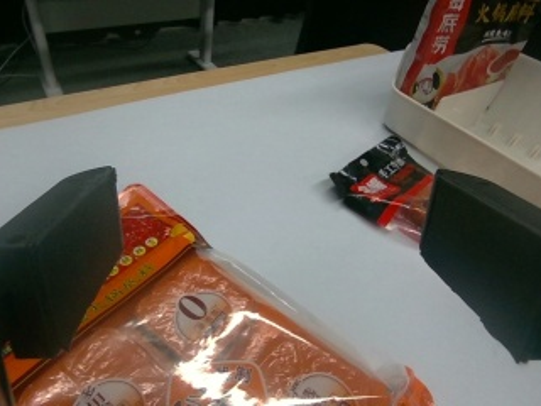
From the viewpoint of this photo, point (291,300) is 254 millimeters away.
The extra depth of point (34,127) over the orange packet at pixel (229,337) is 132 millimeters.
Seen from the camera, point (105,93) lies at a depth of 420 millimeters.
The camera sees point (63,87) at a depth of 1580 millimeters.
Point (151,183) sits 313 millimeters from the camera.
